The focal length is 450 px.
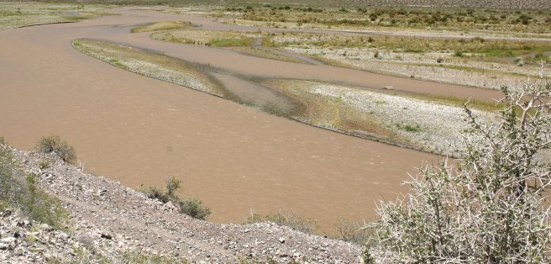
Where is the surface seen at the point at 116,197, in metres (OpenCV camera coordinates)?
(-3.49, 1.43, 9.56)

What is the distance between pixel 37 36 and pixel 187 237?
4130 centimetres

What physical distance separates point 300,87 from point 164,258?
18392 millimetres

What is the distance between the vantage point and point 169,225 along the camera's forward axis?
8727 mm

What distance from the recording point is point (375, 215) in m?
11.8

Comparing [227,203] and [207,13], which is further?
[207,13]

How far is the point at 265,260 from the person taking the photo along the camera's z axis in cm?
759

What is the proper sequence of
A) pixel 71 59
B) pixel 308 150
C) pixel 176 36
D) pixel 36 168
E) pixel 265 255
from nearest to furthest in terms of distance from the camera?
pixel 265 255
pixel 36 168
pixel 308 150
pixel 71 59
pixel 176 36

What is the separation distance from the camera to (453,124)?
59.6 feet

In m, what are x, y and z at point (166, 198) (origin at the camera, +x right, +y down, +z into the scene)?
(-2.57, 1.56, 10.43)

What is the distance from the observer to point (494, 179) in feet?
12.4

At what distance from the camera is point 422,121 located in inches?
735

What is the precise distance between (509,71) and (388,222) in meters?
28.5

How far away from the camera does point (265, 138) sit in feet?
55.2

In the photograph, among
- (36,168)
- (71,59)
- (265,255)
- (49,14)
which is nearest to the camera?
(265,255)

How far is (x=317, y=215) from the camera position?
11710mm

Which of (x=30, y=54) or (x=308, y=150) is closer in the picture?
(x=308, y=150)

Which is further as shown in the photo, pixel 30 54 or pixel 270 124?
pixel 30 54

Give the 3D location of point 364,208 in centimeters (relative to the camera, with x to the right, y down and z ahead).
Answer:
(233, 203, 1231)

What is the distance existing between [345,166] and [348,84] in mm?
10825

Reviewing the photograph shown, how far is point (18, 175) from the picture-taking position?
8.37 metres

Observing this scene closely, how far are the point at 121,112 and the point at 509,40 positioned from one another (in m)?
37.7

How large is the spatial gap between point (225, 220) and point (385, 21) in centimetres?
5610
